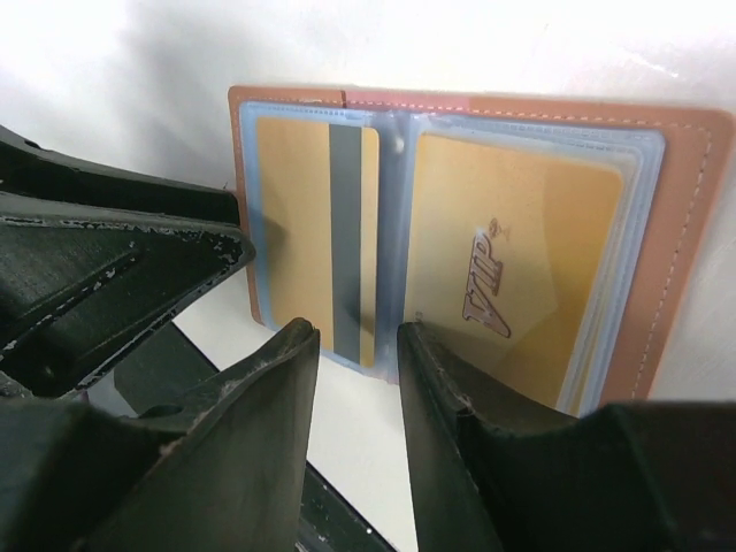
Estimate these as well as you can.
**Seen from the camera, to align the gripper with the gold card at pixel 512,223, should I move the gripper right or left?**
Right.

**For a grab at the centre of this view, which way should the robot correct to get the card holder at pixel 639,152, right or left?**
Right.

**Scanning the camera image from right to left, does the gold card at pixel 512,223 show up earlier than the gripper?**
Yes.

